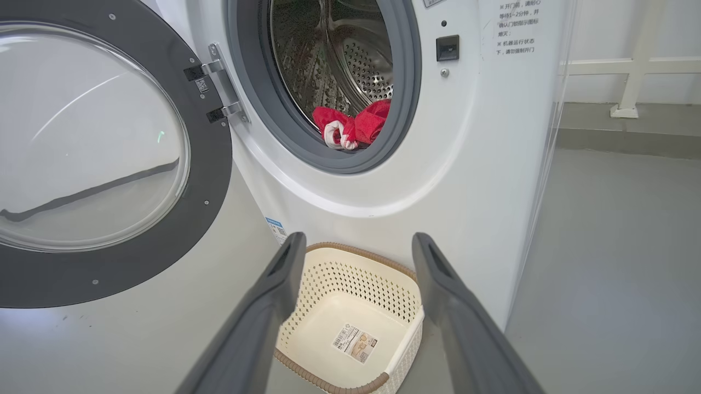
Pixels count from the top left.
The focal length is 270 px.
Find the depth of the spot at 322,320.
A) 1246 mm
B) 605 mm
B
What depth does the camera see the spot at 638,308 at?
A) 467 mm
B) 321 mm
A
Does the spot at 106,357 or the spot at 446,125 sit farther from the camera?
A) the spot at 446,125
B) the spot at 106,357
B
